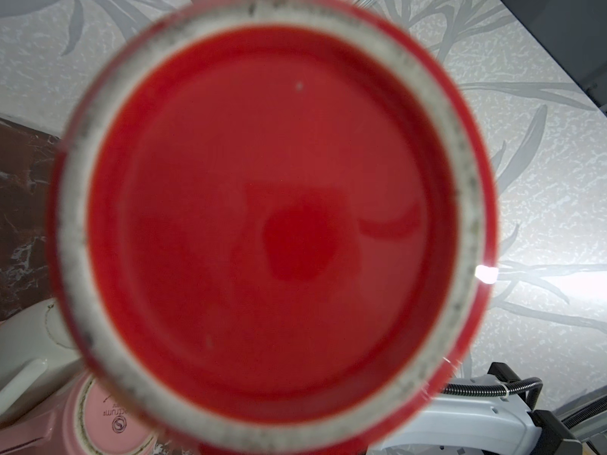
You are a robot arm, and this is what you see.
**Determine whether the spot at (80,390) or the spot at (548,238) is closer to the camera.**
The spot at (80,390)

**Determine whether the spot at (579,433) or the spot at (10,97) is closer to the camera.**
The spot at (10,97)

**The spot at (431,19) is how far from the camera? A rough figure will do.**
About 0.67 metres

**Quick one: depth of the spot at (535,112)? A rough figure will do.**
About 0.62 metres

**Checking: how far is the spot at (515,64) from my camera right now? A rough figure will do.**
About 0.63 metres

